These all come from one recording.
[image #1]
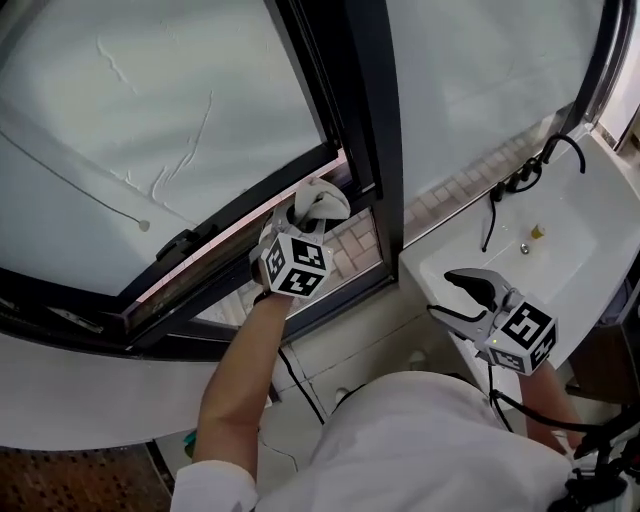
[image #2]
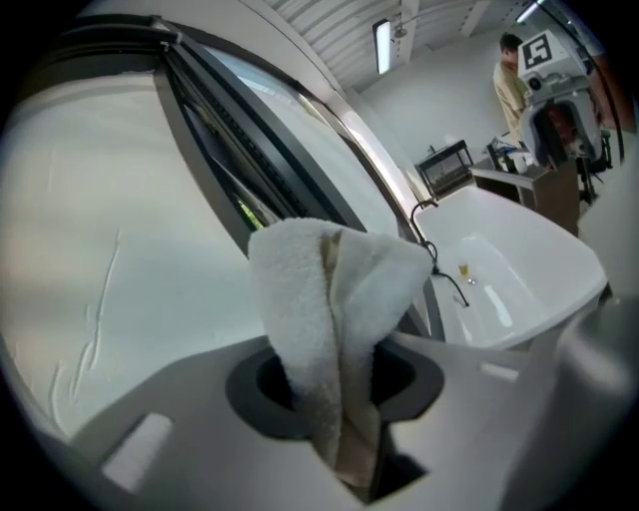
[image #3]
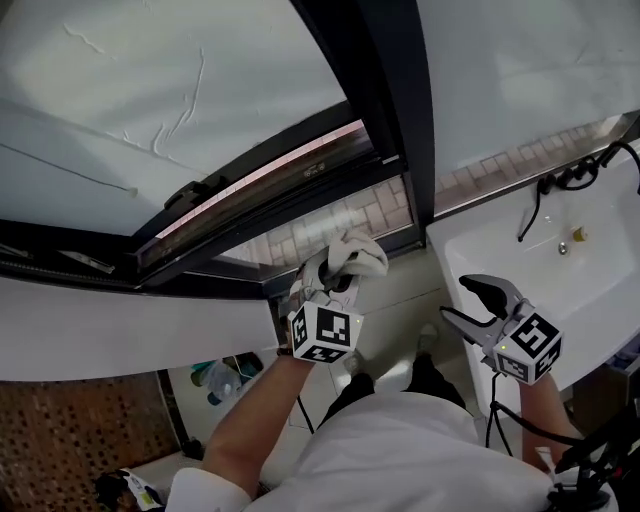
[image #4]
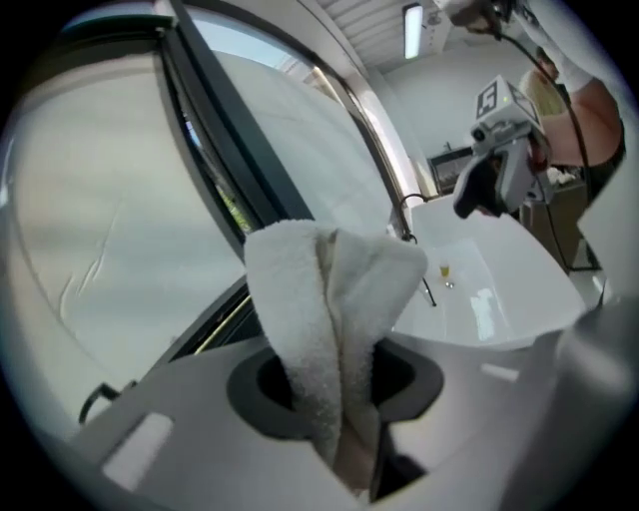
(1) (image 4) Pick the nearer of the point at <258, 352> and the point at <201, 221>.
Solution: the point at <258, 352>
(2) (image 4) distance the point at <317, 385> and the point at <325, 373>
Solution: approx. 9 mm
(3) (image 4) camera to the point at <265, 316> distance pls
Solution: approx. 70 mm
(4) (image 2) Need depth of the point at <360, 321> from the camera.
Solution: approx. 77 mm
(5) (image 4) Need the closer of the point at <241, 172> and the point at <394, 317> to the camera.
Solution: the point at <394, 317>
